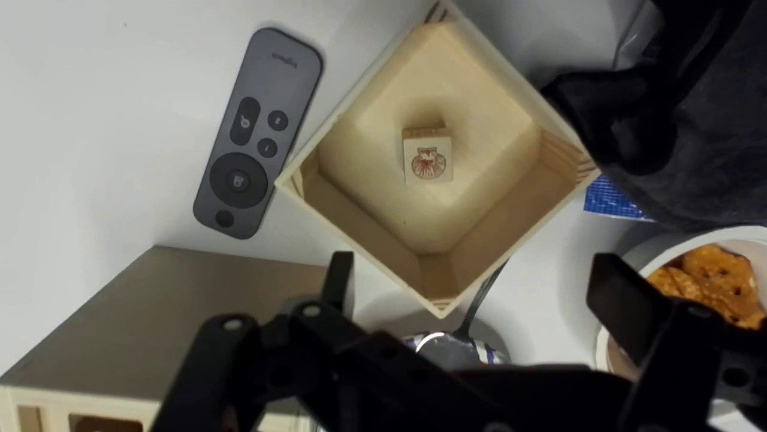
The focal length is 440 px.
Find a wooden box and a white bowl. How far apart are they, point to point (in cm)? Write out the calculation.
Wooden box: at (438, 231), depth ≈ 32.0 cm
White bowl: at (645, 258), depth ≈ 27.6 cm
Difference across the image ≈ 12.5 cm
Depth difference = 32.0 - 27.6 = 4.4 cm
Total distance = √(difference across the image² + depth difference²) = √(12.5² + 4.4²) = 13.3 cm
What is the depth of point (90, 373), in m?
0.204
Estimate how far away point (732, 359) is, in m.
0.111
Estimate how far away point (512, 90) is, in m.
0.259
